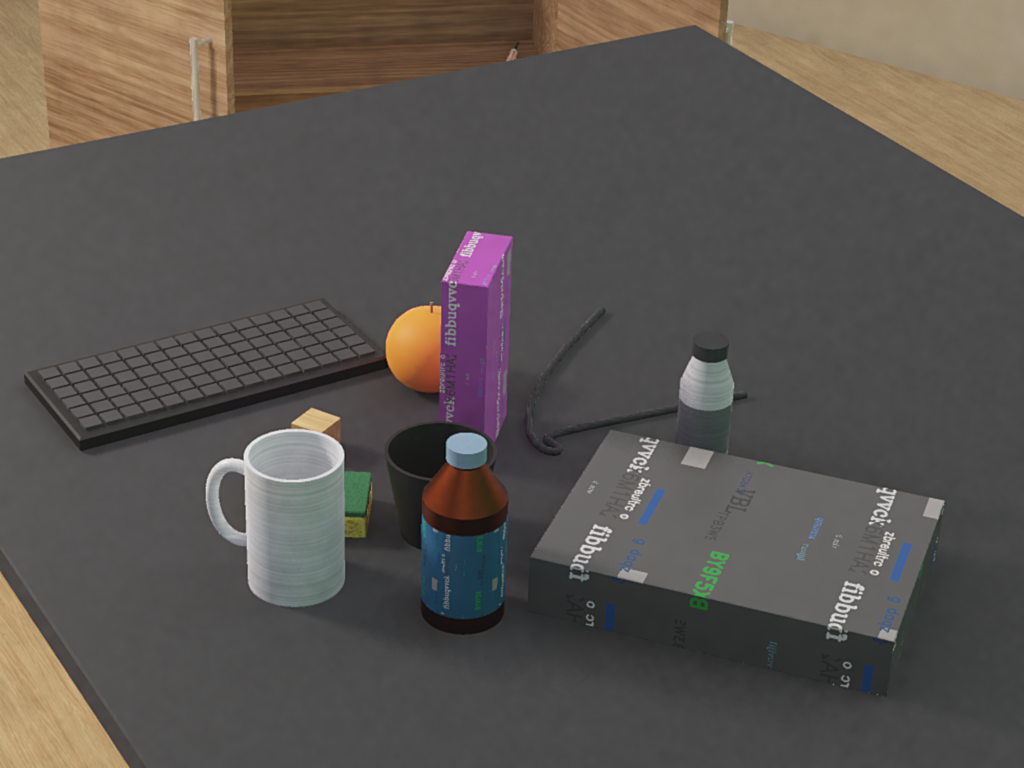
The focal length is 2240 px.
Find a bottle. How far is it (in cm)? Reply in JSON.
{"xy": [464, 541], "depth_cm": 166.1}
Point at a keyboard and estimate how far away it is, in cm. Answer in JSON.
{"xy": [203, 373], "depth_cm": 200.2}
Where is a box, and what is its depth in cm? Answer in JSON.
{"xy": [476, 333], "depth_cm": 184.1}
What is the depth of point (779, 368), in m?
2.075
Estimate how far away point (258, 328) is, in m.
2.081
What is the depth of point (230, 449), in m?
1.923
